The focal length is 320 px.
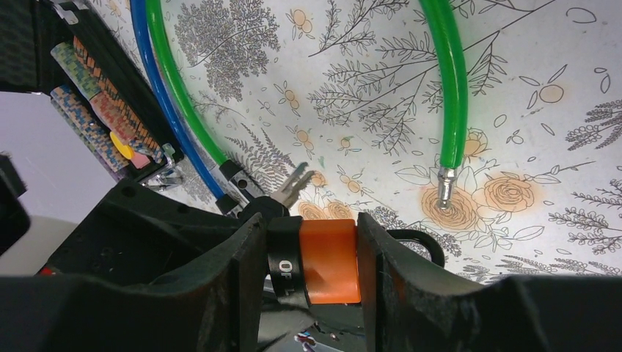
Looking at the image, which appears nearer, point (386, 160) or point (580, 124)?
point (580, 124)

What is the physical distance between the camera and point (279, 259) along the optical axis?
0.144 meters

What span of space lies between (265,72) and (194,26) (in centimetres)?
8.2

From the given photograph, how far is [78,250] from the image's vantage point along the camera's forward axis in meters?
0.157

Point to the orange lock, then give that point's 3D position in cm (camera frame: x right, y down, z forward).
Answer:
[330, 260], at (0.7, 3.6, 14.2)

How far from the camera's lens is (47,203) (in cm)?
62.7

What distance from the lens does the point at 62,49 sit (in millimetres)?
378

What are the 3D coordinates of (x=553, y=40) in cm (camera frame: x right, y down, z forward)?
(10.5, -6.1, 13.7)

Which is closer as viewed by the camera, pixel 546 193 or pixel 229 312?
pixel 229 312

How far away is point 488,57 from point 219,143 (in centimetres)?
28.4

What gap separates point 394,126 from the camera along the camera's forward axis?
21.2cm

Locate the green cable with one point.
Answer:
(451, 88)

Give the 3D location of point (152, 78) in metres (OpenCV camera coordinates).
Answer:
(-0.171, -0.107, 0.334)

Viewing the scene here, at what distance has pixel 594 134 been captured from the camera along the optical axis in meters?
0.148

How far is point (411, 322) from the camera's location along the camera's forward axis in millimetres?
64

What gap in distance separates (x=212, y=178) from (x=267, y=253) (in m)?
0.296

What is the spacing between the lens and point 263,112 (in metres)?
0.284

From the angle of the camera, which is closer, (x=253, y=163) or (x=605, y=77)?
(x=605, y=77)
